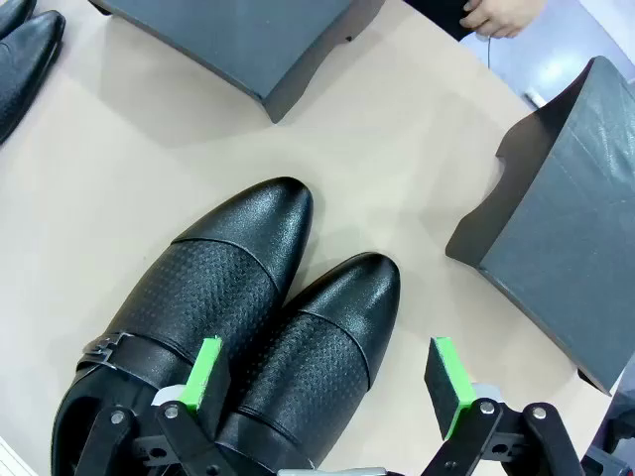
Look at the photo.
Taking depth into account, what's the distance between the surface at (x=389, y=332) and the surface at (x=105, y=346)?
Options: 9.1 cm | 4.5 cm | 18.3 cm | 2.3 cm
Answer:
18.3 cm
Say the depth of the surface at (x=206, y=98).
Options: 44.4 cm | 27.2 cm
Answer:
27.2 cm
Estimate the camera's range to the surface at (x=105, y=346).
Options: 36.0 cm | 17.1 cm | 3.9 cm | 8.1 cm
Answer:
17.1 cm
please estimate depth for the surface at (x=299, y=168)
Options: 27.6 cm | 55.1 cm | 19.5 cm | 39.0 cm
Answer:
27.6 cm
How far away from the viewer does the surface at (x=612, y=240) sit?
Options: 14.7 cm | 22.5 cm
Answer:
22.5 cm
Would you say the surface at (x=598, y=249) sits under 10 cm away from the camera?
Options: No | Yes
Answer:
No
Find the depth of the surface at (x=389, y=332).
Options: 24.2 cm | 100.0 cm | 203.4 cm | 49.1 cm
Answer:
24.2 cm
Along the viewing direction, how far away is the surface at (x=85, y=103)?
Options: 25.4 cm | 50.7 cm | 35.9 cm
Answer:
25.4 cm
